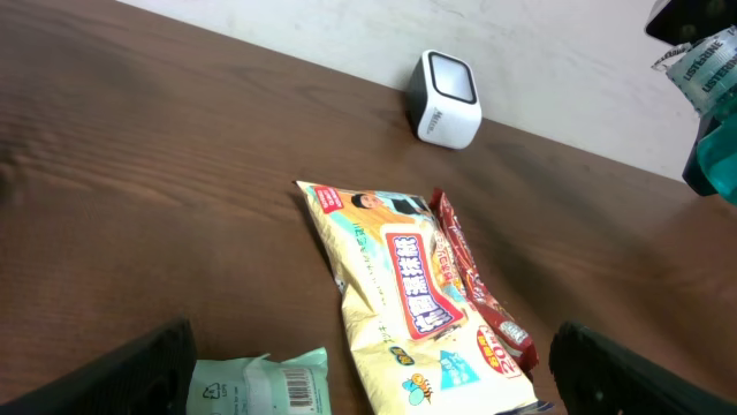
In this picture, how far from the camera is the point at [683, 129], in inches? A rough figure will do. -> 29
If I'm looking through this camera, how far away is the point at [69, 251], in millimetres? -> 228
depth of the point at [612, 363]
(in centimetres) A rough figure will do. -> 7
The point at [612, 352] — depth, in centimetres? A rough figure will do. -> 7
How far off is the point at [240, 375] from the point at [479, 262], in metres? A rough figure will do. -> 0.25
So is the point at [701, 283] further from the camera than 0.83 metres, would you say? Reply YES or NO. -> NO
